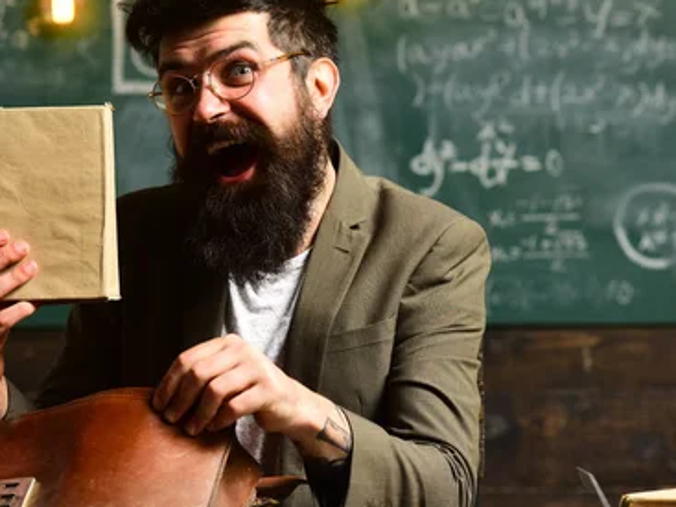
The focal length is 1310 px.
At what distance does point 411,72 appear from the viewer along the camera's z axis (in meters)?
3.84

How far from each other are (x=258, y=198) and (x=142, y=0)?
347 mm

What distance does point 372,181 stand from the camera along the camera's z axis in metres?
2.14

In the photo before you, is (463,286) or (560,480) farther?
(560,480)

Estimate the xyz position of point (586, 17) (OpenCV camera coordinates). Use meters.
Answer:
(0.73, -0.69, 3.84)

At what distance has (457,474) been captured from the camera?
5.77ft

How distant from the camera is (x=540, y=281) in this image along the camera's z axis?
3.82 metres

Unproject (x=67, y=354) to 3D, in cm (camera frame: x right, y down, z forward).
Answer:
(-42, 16, 207)

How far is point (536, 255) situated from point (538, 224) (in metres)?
0.09

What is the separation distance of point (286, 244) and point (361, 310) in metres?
0.18

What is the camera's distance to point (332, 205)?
6.53 feet

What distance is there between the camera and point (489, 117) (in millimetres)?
3835

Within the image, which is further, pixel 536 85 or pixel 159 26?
pixel 536 85

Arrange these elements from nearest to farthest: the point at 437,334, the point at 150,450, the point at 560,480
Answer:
the point at 150,450 → the point at 437,334 → the point at 560,480

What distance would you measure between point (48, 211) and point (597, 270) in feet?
8.44

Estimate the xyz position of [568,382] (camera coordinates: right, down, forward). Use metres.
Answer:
(0.66, 0.37, 3.78)

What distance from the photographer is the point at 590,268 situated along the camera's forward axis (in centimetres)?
381

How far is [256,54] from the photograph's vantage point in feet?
6.25

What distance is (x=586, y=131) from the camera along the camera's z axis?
3813 millimetres

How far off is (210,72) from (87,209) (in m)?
0.47

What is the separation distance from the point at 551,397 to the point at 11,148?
8.44ft

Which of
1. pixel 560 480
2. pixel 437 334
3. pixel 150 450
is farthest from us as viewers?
pixel 560 480

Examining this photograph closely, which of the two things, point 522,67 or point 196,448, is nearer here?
point 196,448
